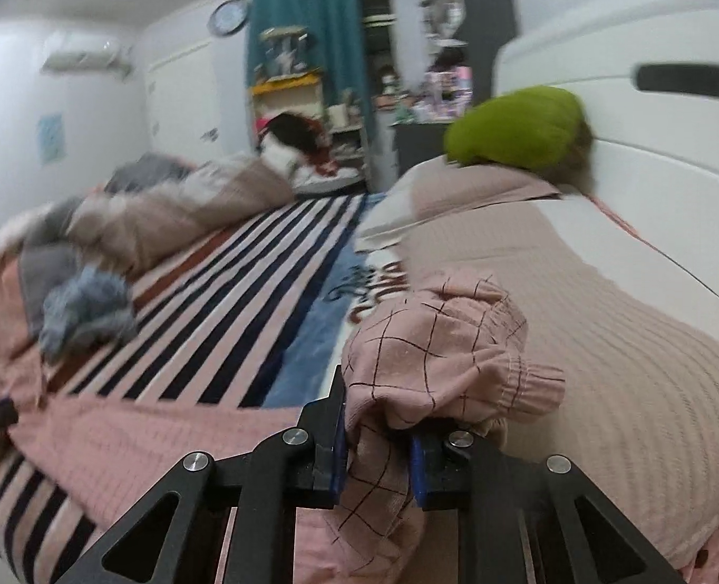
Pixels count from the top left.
(1) Is the pillow located at (617, 335) more distant from the camera than 0.11 m? True or false?
Solution: True
(2) Along the viewing direction, how far away is the spot at (439, 316)?
Solution: 0.100 m
(3) The spot at (453, 435) vs the spot at (399, 187), which is nearer the lens?
Solution: The spot at (453, 435)
(4) Please estimate how far the pillow located at (617, 335) lies from the spot at (541, 542).
Solution: 0.261 m
(5) Depth estimate for the spot at (469, 421), please.
Solution: 0.087 m
(6) Checking: how far is the spot at (372, 181) from my camera right now?
Solution: 2.857 m
(7) Would the spot at (581, 123) be more than 0.3 m from the camera in this shot? True or false?
Solution: True
